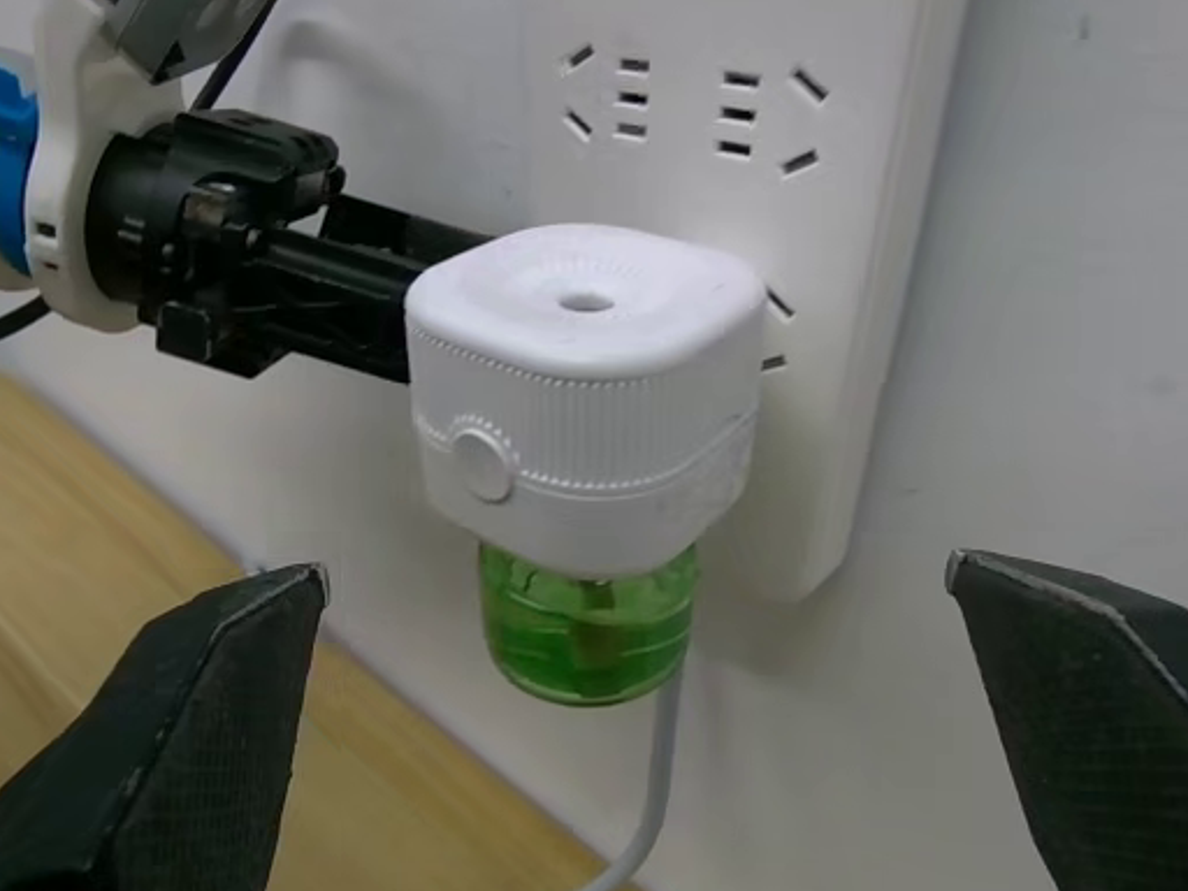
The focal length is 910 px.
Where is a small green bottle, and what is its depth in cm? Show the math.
Position in the image: (581, 643)
Opposite edges: (485, 625), (689, 628)
Size in the image = √((689 − 485)² + (628 − 625)²) = 204 px
Physical size ≈ 4.2 cm
Distance from the camera = focal length × physical size ÷ size in the image = 910 × 4.2 ÷ 204 = 18.7 cm
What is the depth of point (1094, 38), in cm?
15.1
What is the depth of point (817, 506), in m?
0.20
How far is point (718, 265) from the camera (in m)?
0.16
